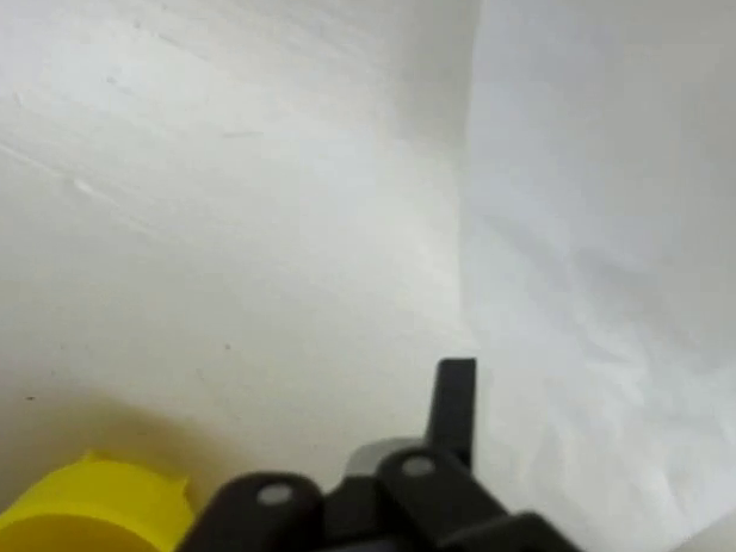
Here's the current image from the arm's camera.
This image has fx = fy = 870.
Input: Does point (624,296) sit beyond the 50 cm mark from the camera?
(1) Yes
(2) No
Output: (2) No
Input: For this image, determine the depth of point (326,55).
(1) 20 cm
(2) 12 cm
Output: (1) 20 cm
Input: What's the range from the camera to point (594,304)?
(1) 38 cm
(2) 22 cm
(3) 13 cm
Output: (2) 22 cm
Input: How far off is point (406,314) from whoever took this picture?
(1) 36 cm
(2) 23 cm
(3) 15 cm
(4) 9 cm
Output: (2) 23 cm
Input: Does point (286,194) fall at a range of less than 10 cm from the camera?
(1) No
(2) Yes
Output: (1) No
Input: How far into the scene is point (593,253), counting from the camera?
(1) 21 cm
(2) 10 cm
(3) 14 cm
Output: (1) 21 cm
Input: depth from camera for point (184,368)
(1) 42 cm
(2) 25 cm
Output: (2) 25 cm
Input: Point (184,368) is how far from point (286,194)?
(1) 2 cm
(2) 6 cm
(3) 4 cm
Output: (2) 6 cm
